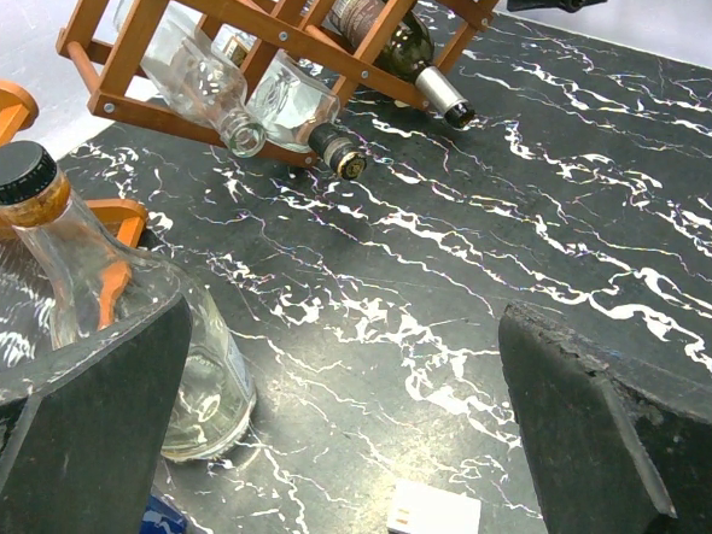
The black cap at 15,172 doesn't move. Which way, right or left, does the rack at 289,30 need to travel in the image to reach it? left
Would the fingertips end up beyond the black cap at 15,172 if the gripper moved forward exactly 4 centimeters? no
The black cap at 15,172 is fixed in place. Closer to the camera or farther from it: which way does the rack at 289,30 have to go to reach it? closer
